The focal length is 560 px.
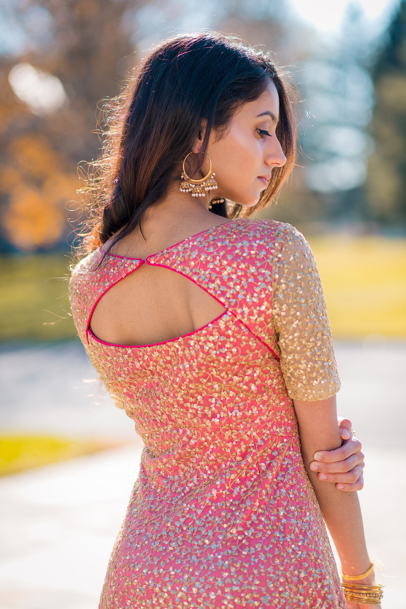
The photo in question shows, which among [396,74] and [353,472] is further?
[396,74]

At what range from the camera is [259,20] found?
13125 mm

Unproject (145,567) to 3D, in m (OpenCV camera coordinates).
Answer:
(-0.11, 0.49, 1.04)

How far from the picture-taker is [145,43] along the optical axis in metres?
11.5

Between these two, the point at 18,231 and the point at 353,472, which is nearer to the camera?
the point at 353,472

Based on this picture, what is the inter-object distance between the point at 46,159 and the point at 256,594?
1246cm

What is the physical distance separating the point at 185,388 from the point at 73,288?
1.24 feet

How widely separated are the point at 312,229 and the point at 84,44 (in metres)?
32.3

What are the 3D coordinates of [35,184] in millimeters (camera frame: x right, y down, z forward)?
(-3851, -2760, 12852)

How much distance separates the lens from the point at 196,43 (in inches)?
46.7

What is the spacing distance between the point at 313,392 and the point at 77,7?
12068mm

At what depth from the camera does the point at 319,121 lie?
122 feet

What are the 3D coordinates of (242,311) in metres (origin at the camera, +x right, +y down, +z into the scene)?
(0.07, 0.01, 0.99)

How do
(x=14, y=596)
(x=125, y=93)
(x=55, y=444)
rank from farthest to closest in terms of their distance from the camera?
(x=55, y=444), (x=14, y=596), (x=125, y=93)

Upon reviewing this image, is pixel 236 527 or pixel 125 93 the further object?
pixel 125 93

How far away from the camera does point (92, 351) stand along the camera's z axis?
1.22 m

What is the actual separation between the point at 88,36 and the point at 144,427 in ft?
38.8

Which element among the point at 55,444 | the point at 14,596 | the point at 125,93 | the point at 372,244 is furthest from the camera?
the point at 372,244

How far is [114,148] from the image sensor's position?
1.32 m

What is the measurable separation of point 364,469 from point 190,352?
140 inches

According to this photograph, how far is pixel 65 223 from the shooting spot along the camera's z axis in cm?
1647

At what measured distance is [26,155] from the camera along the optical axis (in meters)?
12.3

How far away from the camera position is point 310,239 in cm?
3606
